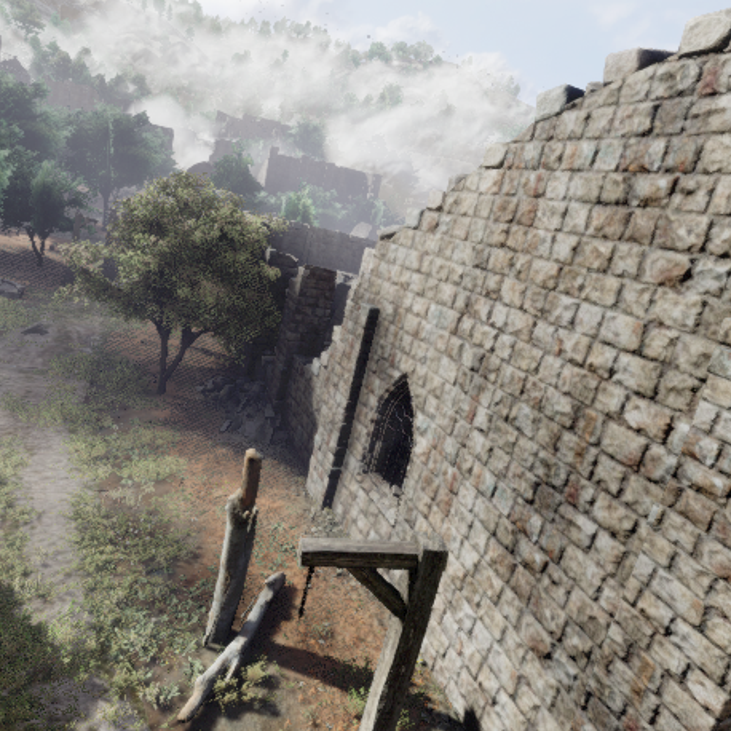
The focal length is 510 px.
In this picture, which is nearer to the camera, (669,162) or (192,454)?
(669,162)

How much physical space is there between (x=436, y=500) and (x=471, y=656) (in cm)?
266

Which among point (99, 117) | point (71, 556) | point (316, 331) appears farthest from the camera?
point (99, 117)

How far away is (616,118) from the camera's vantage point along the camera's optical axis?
7295 millimetres

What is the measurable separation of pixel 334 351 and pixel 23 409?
1019cm

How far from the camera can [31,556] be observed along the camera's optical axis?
34.5ft

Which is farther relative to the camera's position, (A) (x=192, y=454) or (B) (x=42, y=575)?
(A) (x=192, y=454)

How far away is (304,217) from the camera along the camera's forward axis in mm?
38108

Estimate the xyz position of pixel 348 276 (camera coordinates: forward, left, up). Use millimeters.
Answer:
(27655, 974, 4957)

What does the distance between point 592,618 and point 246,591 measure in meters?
6.84

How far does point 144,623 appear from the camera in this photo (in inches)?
381

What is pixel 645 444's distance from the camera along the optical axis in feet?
22.5

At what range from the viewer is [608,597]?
23.6 ft

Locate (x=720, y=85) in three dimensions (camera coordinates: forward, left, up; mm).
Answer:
(6047, -4266, 3394)

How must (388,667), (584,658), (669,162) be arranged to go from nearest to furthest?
1. (388,667)
2. (669,162)
3. (584,658)

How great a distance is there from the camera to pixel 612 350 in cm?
732

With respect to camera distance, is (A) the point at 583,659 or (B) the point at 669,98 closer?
(B) the point at 669,98

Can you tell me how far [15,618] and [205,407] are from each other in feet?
36.6

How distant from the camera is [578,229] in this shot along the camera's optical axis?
787 centimetres

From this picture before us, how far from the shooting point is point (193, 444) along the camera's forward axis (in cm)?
1657

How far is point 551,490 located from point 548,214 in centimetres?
441

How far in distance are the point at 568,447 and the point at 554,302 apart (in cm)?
225

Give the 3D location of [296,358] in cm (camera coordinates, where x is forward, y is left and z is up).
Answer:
(1824, 253, 33)
